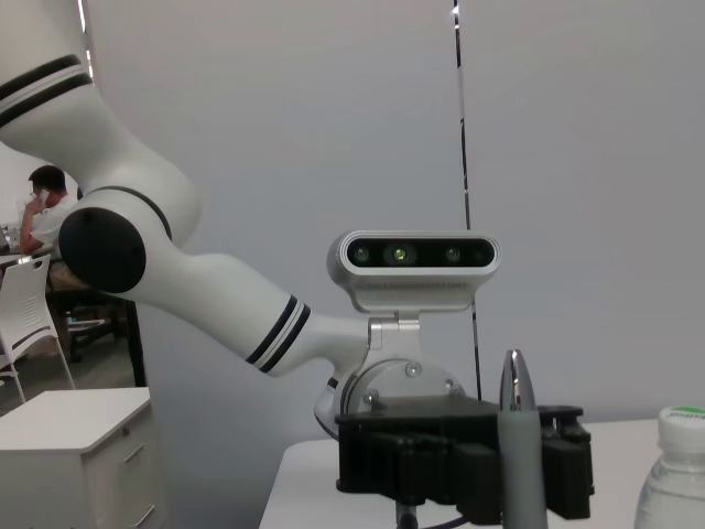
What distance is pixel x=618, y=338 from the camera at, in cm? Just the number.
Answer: 79.8
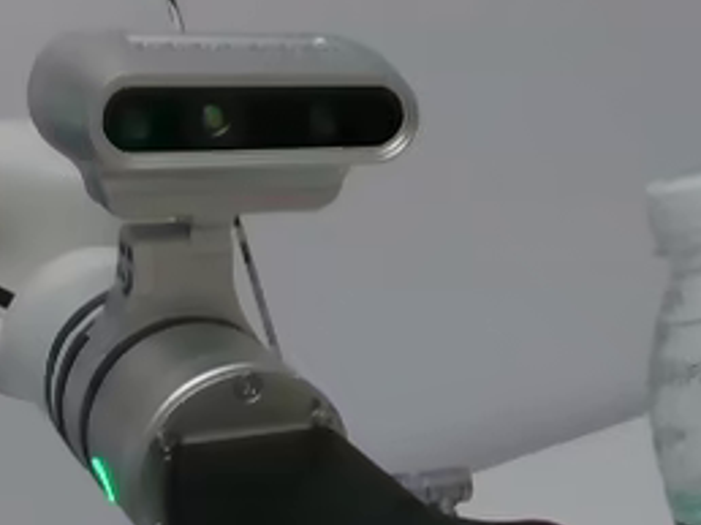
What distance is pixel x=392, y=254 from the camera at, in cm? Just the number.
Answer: 87.1
